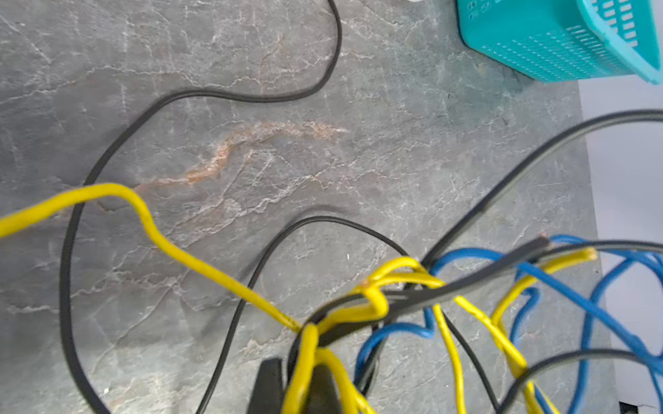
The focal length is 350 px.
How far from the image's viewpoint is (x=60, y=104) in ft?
0.441

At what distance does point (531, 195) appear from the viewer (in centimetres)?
43.6

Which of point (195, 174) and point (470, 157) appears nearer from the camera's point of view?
point (195, 174)

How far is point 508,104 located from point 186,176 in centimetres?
38.1

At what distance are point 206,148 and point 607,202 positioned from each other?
24.50 inches

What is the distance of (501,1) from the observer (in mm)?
320

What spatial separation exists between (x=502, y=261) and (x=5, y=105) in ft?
0.609

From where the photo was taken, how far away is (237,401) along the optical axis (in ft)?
0.594

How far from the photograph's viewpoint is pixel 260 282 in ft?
0.639

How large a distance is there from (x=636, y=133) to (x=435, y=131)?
431 millimetres

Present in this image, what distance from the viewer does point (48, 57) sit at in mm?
132

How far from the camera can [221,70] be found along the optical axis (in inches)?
7.34

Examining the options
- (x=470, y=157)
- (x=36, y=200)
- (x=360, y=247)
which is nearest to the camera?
(x=36, y=200)

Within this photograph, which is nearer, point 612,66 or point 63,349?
point 63,349

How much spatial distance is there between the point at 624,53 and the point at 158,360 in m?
0.412

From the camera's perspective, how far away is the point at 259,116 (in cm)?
20.1

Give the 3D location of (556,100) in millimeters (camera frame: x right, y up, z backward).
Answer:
(308, 141, -525)

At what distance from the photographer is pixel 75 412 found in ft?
0.440

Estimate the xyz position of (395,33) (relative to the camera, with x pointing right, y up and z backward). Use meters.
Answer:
(0.053, 0.137, -0.295)

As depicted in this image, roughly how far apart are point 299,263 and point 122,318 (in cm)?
10.0

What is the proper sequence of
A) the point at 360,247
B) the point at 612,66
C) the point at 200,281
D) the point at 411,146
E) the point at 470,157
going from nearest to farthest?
the point at 200,281 < the point at 360,247 < the point at 411,146 < the point at 470,157 < the point at 612,66

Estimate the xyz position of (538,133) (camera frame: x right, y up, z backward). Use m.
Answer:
(0.254, 0.088, -0.470)

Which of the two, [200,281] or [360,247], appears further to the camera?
[360,247]
